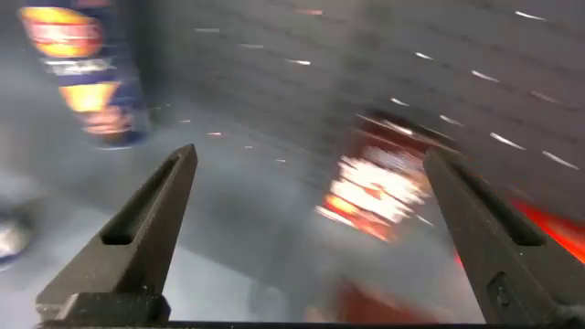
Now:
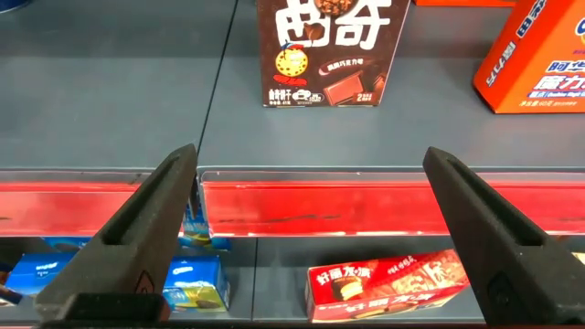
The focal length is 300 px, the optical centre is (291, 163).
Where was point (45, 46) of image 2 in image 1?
hidden
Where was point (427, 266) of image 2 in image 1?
out of view
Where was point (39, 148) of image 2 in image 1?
out of view
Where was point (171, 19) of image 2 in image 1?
[244, 215]
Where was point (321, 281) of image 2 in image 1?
out of view
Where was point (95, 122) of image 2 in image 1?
out of view
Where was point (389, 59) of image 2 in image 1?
out of view
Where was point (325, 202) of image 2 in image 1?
out of view
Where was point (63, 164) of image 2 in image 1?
out of view
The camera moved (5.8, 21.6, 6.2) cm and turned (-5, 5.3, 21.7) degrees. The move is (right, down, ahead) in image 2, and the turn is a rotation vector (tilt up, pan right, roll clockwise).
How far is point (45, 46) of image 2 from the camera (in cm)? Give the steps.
Same point in image 1: hidden, so can't triangulate
Estimated depth: about 28.8 cm
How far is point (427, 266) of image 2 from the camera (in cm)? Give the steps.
Same point in image 1: out of view, so can't triangulate
Estimated depth: about 46.0 cm
